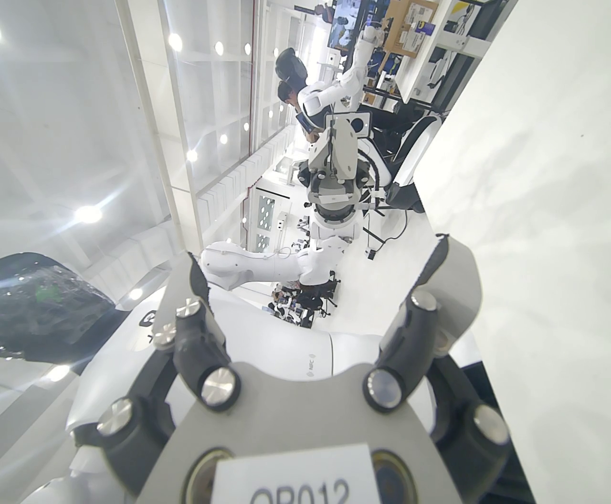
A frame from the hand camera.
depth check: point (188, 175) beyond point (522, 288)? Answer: Yep
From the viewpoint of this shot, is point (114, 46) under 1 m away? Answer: Nope
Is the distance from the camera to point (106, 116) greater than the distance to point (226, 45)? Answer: Nope
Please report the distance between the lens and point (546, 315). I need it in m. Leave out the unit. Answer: 0.19
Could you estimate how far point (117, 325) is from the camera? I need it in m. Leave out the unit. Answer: 0.44
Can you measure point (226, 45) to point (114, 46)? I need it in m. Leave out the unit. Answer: 1.70
